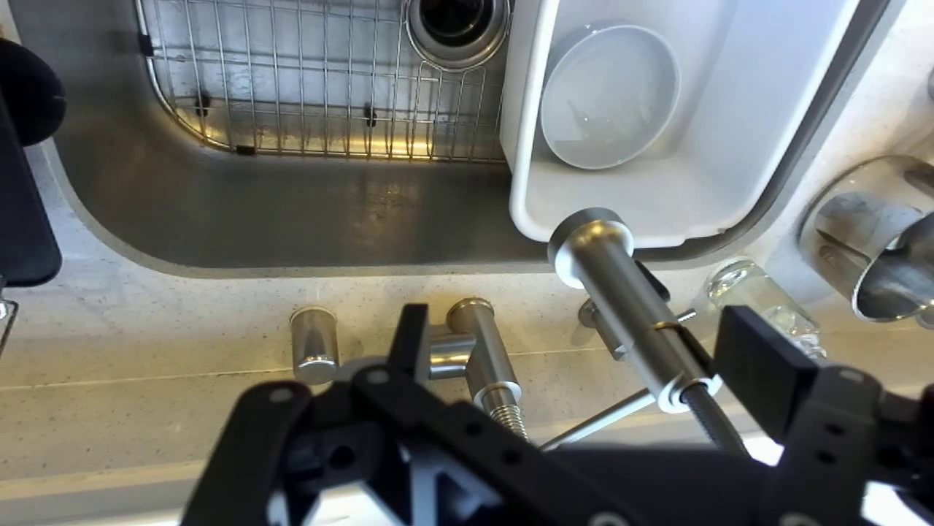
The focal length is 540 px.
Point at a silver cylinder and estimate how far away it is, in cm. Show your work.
Location: (312, 322)
Opposite edges: (311, 306), (317, 384)
Span in pixels = √((317 - 311)² + (384 - 306)²) = 78 px
Actual span ≈ 7.7 cm
Depth = focal length · actual span / span in pixels = 540 · 7.7 / 78 = 53.3 cm
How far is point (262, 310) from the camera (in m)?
0.522
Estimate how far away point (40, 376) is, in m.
0.507
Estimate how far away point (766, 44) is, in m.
0.594
